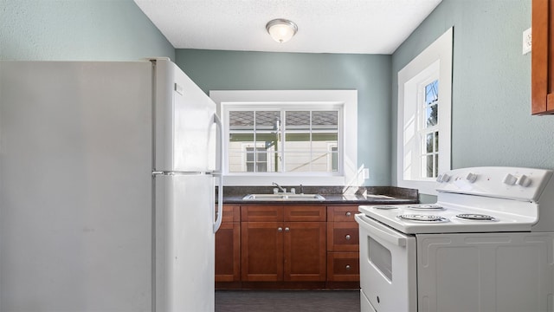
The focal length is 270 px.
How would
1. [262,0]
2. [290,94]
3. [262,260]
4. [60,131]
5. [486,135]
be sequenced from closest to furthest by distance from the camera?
1. [60,131]
2. [486,135]
3. [262,0]
4. [262,260]
5. [290,94]

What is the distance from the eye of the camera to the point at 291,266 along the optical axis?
8.14ft

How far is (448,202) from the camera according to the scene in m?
1.71

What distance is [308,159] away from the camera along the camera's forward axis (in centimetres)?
316

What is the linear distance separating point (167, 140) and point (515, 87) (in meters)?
1.74

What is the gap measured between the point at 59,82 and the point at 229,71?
2.15 m

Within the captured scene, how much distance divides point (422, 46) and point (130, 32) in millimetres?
2447

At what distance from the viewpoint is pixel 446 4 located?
2018mm

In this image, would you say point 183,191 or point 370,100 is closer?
point 183,191

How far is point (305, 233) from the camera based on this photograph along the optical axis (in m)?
2.49

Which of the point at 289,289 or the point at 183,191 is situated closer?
the point at 183,191

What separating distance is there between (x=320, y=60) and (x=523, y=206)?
2.31 meters

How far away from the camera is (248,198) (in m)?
2.64

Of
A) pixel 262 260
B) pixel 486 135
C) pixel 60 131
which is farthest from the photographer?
pixel 262 260

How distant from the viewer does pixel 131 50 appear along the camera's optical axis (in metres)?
2.11

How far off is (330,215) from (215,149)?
138cm

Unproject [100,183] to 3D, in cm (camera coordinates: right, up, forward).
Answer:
(-65, -10, 99)

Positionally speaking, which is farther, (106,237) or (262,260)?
(262,260)

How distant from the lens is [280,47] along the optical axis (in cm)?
288

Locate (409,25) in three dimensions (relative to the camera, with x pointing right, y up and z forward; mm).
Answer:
(1198, 1183, 2426)

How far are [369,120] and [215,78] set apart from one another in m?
1.81

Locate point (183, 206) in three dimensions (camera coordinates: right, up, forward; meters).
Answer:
(-0.39, -0.21, 1.11)

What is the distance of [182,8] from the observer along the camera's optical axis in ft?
7.13
